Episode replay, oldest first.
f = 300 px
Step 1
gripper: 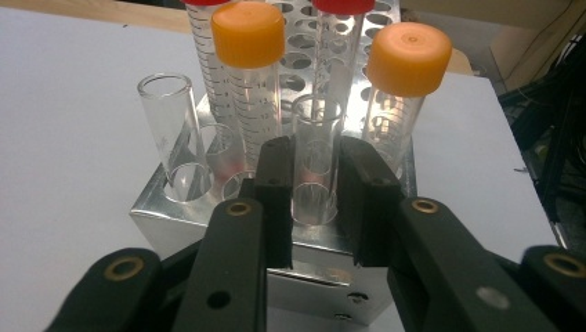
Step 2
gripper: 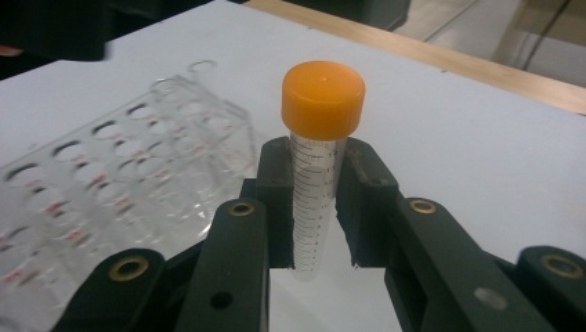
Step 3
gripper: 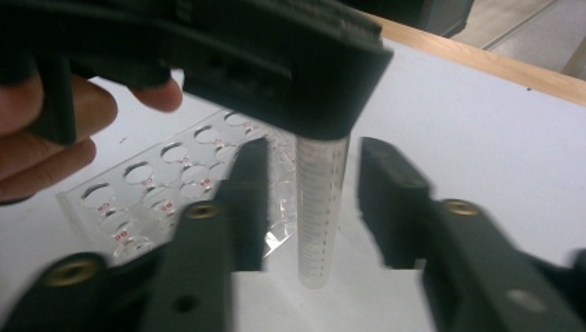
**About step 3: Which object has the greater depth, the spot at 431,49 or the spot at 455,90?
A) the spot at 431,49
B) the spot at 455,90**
A)

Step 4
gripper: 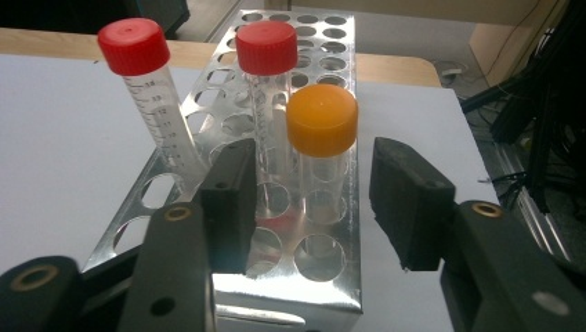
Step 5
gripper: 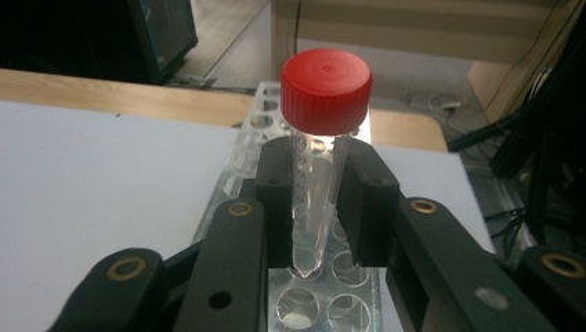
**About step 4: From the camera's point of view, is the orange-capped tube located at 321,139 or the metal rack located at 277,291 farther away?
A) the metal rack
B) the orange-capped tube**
A)

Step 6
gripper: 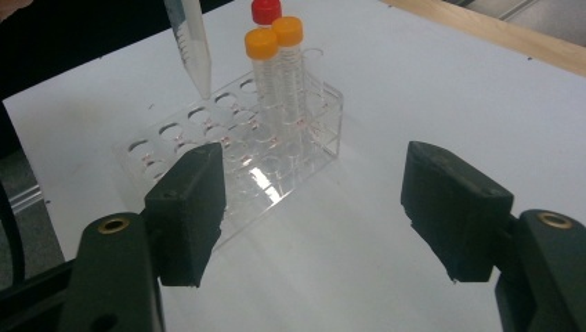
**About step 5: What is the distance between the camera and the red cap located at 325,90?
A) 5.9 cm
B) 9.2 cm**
A)

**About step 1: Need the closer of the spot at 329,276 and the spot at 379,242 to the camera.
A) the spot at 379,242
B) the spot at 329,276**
A)

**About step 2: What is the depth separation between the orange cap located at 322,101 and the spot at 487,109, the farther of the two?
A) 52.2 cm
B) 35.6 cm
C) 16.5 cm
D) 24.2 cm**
D)

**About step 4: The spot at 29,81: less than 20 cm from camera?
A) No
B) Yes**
A)

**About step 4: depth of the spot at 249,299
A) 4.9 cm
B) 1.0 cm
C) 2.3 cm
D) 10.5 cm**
D)

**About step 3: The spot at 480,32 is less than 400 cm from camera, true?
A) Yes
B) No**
A)

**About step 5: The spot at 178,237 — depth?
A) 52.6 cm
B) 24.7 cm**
B)

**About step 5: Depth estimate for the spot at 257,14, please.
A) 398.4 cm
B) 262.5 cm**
B)

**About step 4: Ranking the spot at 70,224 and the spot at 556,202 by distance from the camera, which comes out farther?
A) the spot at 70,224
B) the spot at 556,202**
B)

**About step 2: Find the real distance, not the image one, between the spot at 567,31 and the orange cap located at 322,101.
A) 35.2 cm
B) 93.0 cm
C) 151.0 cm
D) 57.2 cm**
C)

